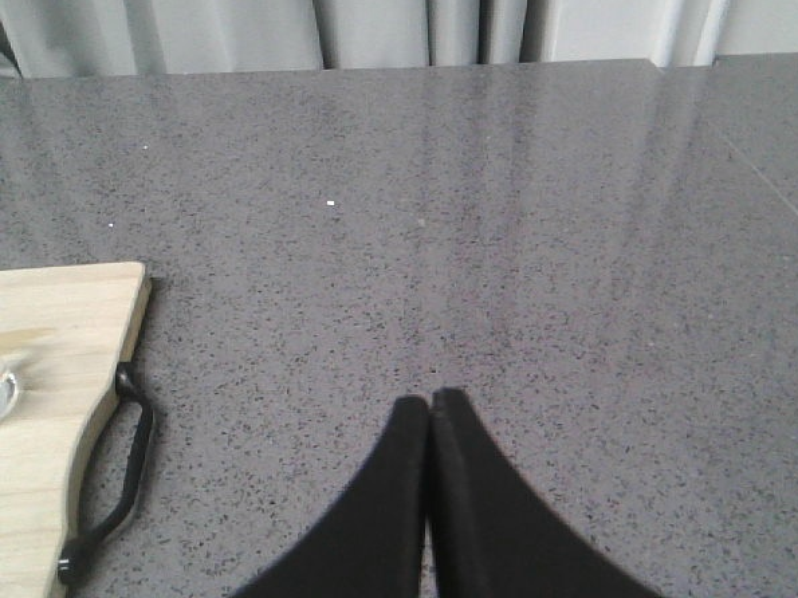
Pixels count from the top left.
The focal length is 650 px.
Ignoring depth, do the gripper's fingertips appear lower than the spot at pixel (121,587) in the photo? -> No
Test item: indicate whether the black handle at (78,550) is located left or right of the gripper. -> Left
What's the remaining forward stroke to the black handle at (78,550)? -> 116 mm
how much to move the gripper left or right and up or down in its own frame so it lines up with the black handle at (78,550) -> Left: 145 mm, down: 135 mm
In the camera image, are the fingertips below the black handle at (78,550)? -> No
